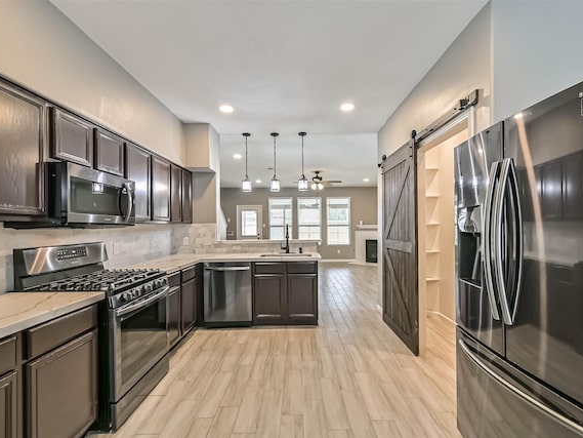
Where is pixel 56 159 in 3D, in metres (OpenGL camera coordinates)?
(-1.55, 0.39, -2.21)

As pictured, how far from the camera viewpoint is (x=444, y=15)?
225cm

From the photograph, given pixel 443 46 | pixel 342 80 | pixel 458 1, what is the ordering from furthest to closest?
pixel 342 80
pixel 443 46
pixel 458 1

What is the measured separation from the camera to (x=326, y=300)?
5.95m

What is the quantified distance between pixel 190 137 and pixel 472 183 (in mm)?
3882

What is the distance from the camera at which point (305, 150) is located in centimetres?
648

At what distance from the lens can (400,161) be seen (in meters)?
3.77

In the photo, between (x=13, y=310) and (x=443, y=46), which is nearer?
(x=13, y=310)

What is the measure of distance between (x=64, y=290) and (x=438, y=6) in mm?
3053

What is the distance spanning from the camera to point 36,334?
1.64 m

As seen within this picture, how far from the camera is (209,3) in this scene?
2.16 metres

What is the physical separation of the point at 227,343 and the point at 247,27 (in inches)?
124

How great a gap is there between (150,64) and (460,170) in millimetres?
2694

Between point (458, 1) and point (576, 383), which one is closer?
point (576, 383)

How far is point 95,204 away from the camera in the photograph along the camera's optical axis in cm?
251

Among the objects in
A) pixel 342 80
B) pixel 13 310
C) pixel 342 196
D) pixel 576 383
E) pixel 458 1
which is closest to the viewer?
pixel 576 383

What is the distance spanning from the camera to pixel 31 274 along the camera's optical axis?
225cm

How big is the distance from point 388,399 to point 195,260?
8.92 feet

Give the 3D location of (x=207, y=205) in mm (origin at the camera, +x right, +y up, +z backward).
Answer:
(-1261, 200, -5011)

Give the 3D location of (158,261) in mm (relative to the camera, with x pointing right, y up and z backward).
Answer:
(-1612, -509, -4048)

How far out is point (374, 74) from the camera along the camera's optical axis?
124 inches

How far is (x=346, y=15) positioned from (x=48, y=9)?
1.95 m

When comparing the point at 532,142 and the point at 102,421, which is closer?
the point at 532,142
